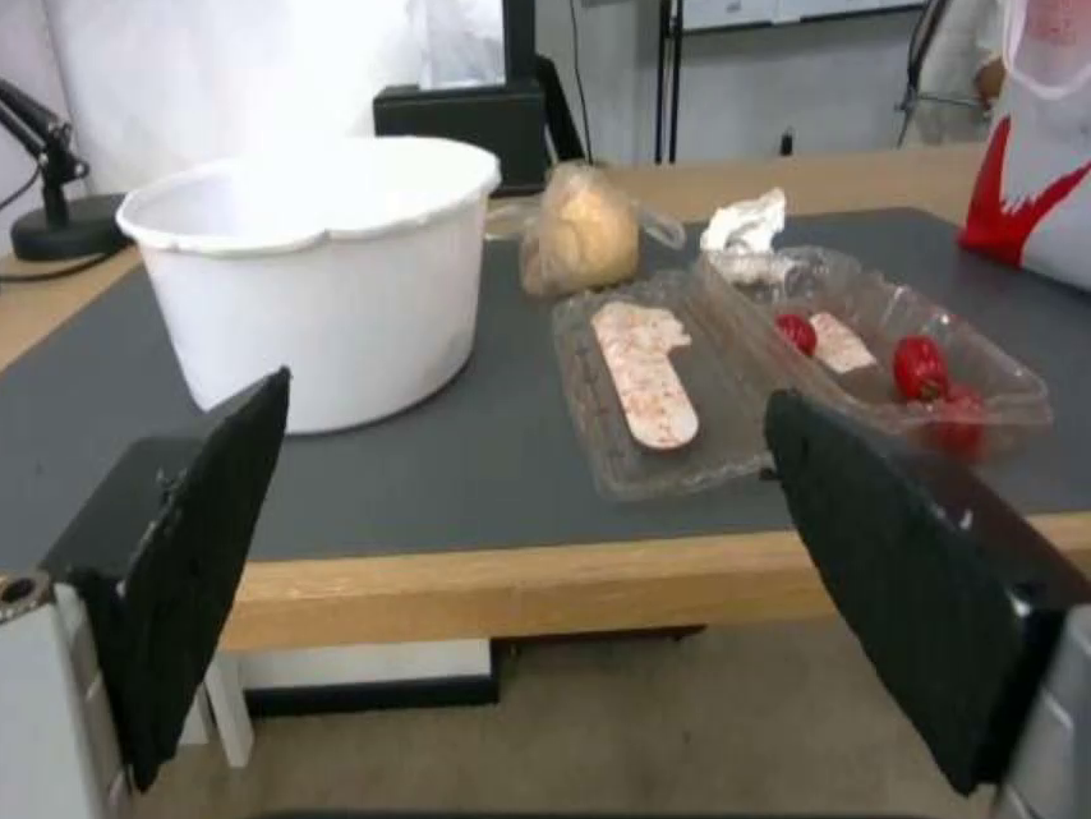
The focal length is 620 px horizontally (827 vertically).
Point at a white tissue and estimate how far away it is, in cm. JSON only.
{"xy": [454, 8], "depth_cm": 72.9}
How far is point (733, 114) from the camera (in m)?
2.950
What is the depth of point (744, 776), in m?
1.075
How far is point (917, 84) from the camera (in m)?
2.072
